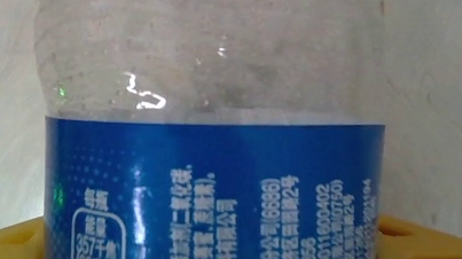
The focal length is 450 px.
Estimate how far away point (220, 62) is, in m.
0.066
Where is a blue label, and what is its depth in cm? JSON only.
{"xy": [192, 232], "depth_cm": 5.4}
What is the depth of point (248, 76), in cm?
6.5
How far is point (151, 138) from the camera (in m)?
0.056
